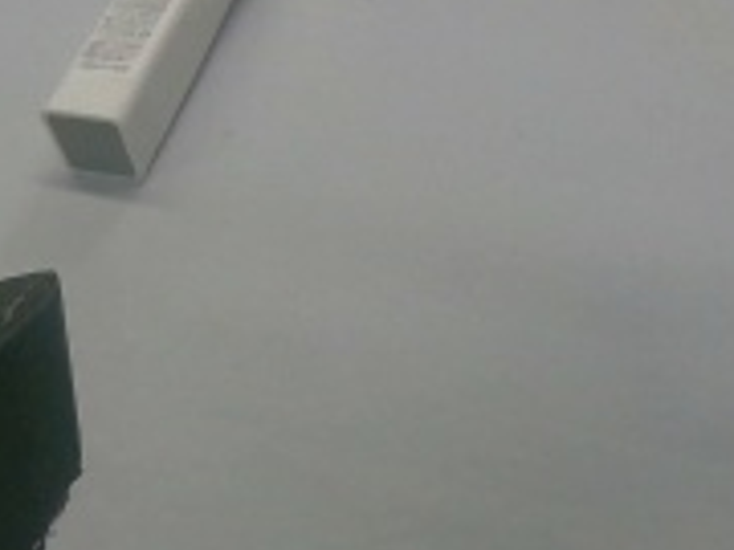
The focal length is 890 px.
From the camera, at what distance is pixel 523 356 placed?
169 mm

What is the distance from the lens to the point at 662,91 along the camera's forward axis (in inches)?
8.39

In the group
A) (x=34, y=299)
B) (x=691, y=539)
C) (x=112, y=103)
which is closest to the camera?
(x=34, y=299)

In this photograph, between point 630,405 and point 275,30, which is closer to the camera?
point 630,405

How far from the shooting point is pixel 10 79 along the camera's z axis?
0.227 m

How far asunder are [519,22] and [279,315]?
0.107m

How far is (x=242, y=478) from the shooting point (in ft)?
0.509

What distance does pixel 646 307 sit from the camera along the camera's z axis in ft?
0.572

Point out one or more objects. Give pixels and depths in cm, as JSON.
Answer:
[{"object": "white tube", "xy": [156, 22], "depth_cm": 20.3}]

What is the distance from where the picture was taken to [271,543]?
0.148 metres

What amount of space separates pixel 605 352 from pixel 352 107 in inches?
3.40

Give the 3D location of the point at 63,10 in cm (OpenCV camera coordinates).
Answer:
(-8.2, -7.2, 24.4)

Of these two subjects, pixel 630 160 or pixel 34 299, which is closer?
pixel 34 299

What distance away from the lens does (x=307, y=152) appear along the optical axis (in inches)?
8.10

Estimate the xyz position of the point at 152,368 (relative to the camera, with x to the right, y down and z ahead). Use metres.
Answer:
(-0.041, 0.018, 0.171)

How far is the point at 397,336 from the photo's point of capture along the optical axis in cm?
17.3

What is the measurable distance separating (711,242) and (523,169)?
0.141 feet

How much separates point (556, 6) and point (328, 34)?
60 millimetres
